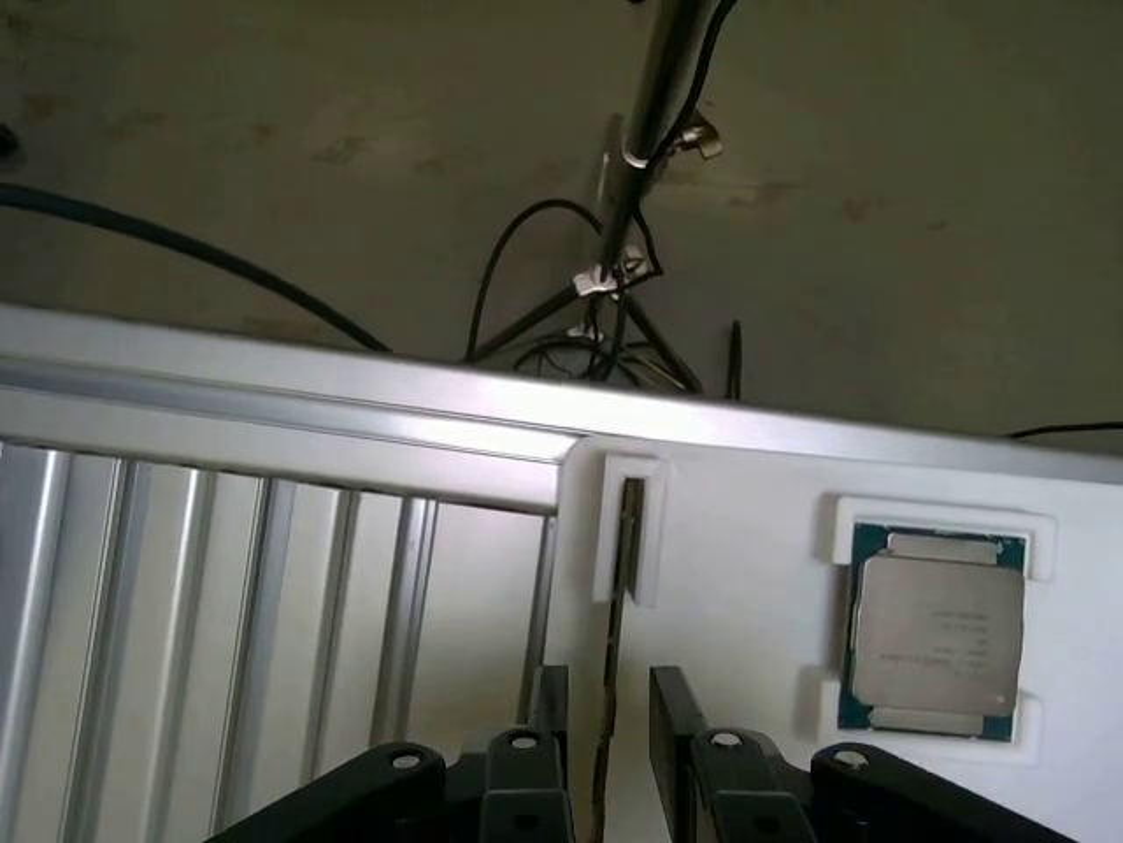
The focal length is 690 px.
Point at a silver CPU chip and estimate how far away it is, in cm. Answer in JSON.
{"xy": [937, 624], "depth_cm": 17.3}
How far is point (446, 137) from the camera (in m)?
1.080
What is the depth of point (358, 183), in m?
1.072
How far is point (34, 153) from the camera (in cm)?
107.0
